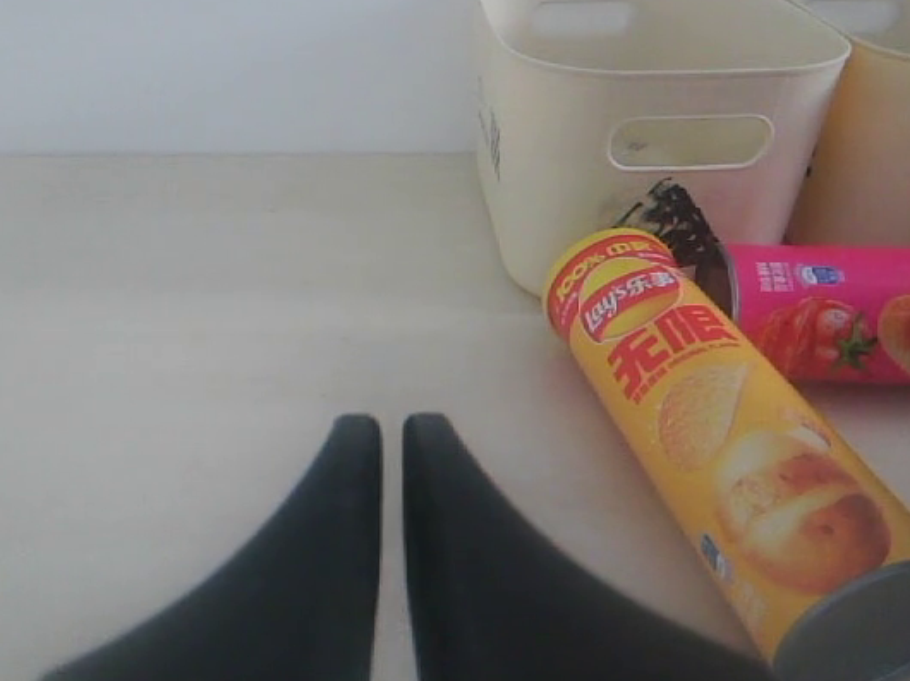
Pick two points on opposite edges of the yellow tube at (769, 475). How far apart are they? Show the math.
True size ~ 22.1 cm
Opposite edges: (608, 231), (899, 671)
Apparent size = sqrt((899 - 608)**2 + (671 - 231)**2) = 528 px
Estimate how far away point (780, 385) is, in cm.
32.9
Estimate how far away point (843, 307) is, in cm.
39.4
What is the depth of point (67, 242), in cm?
57.8
